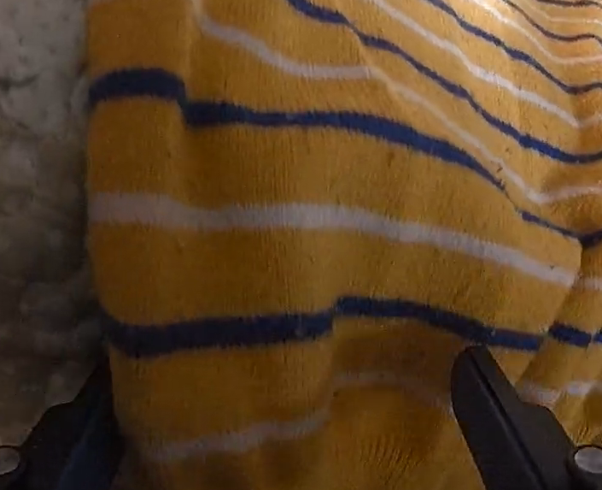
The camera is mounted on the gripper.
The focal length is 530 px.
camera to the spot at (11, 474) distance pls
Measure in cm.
6.7
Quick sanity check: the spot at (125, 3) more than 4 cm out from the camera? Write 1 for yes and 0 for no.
1
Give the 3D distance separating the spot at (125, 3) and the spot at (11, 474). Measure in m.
0.084
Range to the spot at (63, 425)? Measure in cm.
8.0
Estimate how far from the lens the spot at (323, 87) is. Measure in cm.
10.9
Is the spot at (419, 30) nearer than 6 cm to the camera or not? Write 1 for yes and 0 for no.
0
